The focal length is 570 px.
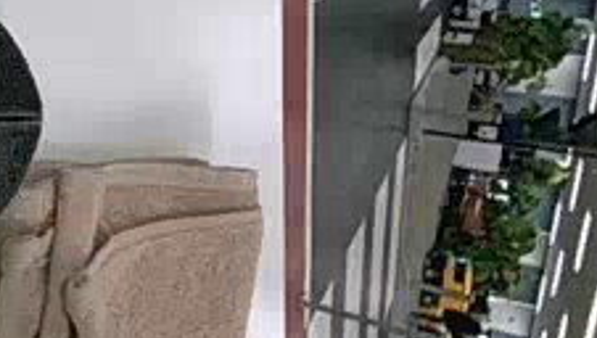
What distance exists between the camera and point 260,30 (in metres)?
0.435

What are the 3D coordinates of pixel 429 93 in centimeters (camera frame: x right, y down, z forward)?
(161.5, -95.8, 736.6)

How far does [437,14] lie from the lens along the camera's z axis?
774.4 centimetres

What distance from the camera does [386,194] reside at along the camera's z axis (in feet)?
19.434

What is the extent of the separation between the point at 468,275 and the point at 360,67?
6505 millimetres

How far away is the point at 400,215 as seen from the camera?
687.8cm

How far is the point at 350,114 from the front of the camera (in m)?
4.161

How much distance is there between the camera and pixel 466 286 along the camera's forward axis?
954.4 cm

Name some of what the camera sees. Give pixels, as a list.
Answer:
- towel (178, 312)

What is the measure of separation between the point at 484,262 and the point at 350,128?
284.35 inches

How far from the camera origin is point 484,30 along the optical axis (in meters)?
9.045

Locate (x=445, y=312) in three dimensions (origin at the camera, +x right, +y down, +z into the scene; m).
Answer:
(2.326, 2.306, 9.822)

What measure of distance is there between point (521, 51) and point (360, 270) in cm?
512.1

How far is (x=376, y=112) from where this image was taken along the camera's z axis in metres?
4.993
